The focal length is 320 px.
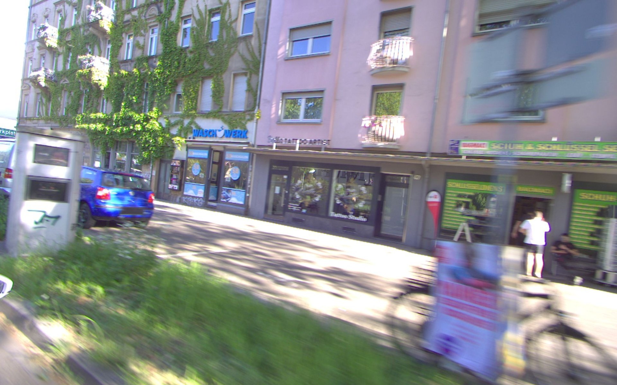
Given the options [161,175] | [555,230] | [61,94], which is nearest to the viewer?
[555,230]

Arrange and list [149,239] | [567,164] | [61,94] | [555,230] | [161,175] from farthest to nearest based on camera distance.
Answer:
1. [61,94]
2. [161,175]
3. [555,230]
4. [567,164]
5. [149,239]

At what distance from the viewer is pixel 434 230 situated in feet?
36.9

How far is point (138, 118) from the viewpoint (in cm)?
1983

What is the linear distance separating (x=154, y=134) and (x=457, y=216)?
17.2m

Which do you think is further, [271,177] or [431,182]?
[271,177]

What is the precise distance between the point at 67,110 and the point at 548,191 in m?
31.3

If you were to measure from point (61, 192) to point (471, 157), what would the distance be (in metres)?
11.0

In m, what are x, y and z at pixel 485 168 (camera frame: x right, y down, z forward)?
(5.79, -1.03, 10.49)

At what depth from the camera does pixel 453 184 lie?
10990 mm

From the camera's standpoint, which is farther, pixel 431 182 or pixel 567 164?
pixel 431 182

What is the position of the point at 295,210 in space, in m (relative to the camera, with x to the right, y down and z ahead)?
(-0.67, 0.40, 14.39)

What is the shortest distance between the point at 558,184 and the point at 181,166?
16940mm

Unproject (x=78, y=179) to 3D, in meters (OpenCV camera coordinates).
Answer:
(-3.50, -0.31, 4.79)

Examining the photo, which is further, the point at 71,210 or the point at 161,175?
the point at 161,175

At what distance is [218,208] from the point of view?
16361mm

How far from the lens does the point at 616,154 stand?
841 centimetres

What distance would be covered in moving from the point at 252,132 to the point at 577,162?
12532mm

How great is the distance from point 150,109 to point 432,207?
57.6ft

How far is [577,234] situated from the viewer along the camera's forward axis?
9277 millimetres

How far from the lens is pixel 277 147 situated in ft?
48.4

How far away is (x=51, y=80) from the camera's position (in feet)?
88.7

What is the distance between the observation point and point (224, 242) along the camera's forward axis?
848 centimetres
